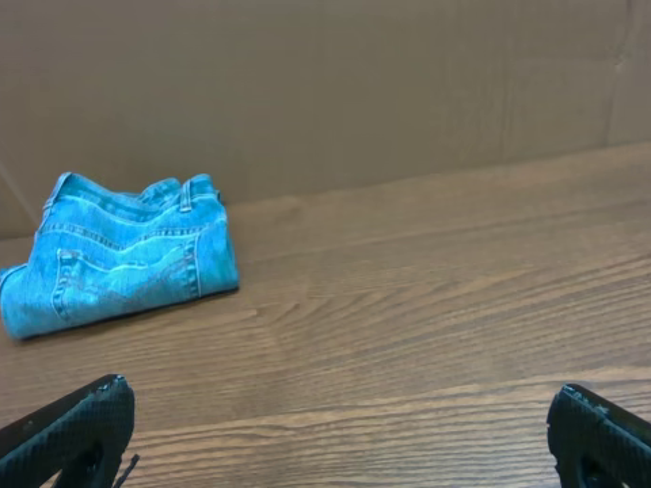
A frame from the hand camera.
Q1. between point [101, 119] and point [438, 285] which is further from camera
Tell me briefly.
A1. Comparing how far point [101, 119] and point [438, 285] are from the camera, the farther is point [101, 119].

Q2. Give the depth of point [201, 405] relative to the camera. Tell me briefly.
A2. Point [201, 405] sits 12.6 inches from the camera.

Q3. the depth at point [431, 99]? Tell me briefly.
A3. The camera is separated from point [431, 99] by 21.7 inches.

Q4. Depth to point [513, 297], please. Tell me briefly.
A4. Point [513, 297] has a depth from the camera of 14.2 inches.

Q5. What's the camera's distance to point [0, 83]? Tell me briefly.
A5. The distance from the camera to point [0, 83] is 21.3 inches.

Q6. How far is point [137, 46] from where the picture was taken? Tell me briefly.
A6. From the lens, point [137, 46] is about 20.3 inches away.

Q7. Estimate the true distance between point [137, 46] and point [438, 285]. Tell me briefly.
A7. Taking depth into account, point [137, 46] and point [438, 285] are 17.0 inches apart.

